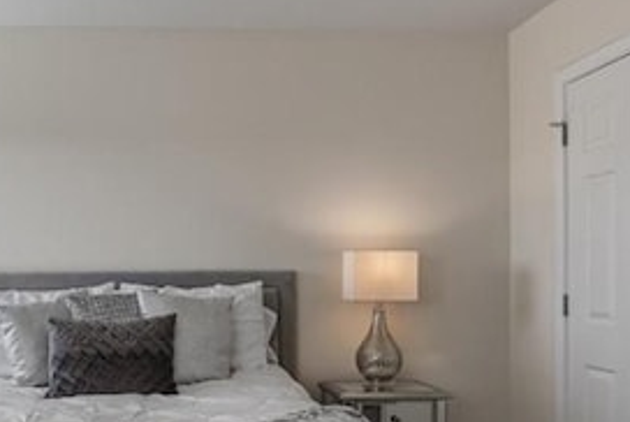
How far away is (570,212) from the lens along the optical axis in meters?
3.59

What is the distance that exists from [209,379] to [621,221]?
1727 mm

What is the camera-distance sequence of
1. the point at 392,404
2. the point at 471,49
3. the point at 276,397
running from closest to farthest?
the point at 276,397, the point at 392,404, the point at 471,49

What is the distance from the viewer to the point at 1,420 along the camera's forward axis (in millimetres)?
2129

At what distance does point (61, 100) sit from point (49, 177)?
0.38 meters

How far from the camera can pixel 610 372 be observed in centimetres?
326

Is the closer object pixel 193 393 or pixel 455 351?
pixel 193 393

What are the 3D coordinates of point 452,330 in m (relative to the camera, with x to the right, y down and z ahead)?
(0.68, 0.62, 4.01)

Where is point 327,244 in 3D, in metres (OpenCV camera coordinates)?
(0.05, 0.18, 3.91)

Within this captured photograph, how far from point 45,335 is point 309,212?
1.51m

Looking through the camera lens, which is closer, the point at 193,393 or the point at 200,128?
the point at 193,393

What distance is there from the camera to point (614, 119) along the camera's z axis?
330 centimetres

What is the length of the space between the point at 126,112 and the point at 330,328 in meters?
1.48

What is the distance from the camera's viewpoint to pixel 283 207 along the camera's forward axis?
12.7ft

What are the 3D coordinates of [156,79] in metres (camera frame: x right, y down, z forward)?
(-0.80, -0.65, 3.81)

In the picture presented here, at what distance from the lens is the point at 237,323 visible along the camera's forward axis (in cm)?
337

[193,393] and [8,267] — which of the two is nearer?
[193,393]

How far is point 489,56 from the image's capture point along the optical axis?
4.18m

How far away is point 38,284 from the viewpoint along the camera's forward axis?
3.53 m

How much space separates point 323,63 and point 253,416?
2.20 metres

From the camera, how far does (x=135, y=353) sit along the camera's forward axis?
111 inches

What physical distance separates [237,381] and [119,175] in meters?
1.29

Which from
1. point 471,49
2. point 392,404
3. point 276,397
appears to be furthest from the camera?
point 471,49
